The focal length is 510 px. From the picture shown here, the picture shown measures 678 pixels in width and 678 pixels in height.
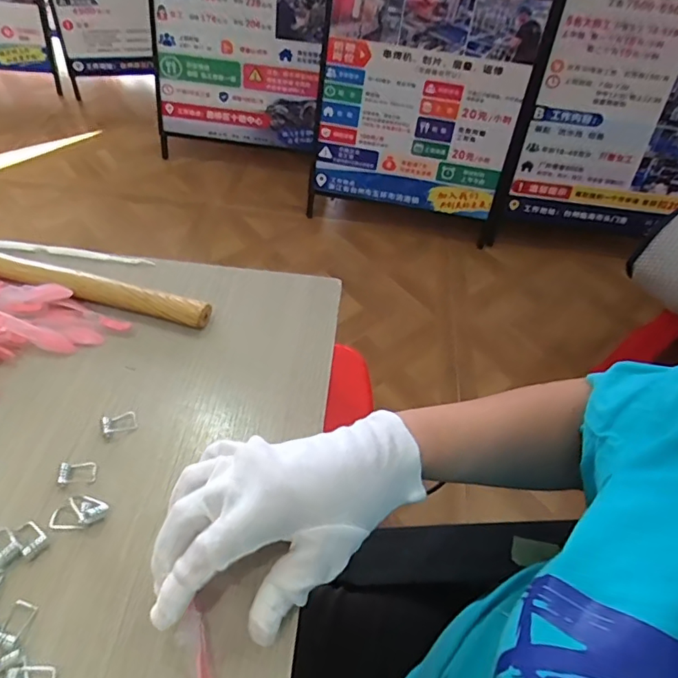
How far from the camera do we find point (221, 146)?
1.742m

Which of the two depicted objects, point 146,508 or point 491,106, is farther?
point 491,106

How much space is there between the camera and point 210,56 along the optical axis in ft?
5.277

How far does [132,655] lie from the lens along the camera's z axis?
26.4 cm

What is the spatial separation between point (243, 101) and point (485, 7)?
76.9 centimetres

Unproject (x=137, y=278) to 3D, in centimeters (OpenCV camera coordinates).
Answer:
(-17.4, -5.2, 43.6)

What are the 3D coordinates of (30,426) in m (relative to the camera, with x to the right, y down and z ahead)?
(-0.210, 0.060, 0.346)

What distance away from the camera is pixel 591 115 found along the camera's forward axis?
1.559 meters

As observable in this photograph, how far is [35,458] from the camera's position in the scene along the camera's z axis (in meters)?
0.330

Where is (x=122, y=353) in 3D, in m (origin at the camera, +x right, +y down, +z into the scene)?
(-0.164, 0.011, 0.383)

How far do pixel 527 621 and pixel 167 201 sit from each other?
1616mm

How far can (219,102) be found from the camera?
1.661 metres

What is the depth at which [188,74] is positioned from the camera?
5.323 feet

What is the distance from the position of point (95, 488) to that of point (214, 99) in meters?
1.618

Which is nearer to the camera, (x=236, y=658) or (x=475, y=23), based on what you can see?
(x=236, y=658)

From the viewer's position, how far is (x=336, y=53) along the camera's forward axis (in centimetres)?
139.3

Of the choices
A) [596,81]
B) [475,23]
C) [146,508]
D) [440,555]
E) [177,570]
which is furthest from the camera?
[596,81]

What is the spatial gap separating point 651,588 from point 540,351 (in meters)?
1.350

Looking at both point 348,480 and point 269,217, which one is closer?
point 348,480

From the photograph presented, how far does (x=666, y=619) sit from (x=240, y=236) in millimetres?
1464

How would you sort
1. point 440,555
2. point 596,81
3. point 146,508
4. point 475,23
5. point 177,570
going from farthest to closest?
point 596,81, point 475,23, point 440,555, point 146,508, point 177,570

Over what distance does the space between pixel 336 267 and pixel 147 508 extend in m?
1.289

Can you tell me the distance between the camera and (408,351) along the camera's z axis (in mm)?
1363
